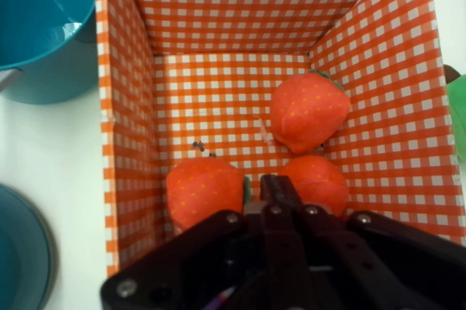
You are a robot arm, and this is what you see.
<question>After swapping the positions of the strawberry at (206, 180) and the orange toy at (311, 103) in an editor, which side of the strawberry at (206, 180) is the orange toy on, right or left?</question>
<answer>left</answer>
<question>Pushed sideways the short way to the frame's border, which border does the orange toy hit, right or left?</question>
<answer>right</answer>
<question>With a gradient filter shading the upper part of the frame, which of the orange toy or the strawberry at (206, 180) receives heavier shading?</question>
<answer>the orange toy</answer>
